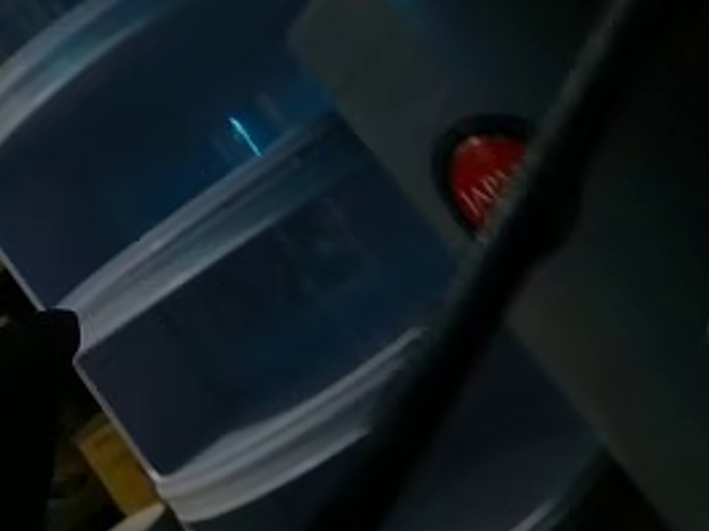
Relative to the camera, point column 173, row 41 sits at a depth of 0.526 m.
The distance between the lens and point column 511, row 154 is 0.311 m.
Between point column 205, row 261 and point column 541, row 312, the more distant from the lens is point column 205, row 261.
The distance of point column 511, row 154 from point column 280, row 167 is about 0.175 m.
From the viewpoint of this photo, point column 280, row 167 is 0.467 m away.
